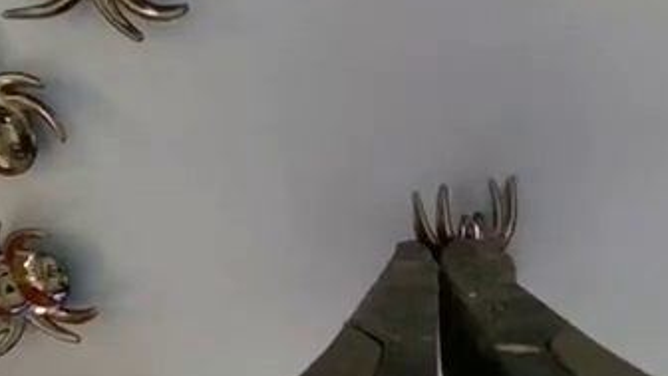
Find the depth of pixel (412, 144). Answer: 117 mm.
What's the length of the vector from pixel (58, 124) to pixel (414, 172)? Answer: 65 mm.
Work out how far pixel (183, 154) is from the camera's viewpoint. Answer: 121 mm.
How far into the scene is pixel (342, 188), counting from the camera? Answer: 121 mm.
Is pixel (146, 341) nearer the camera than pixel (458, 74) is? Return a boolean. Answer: False
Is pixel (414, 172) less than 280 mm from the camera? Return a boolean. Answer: True
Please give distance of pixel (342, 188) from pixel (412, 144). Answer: 15 mm.
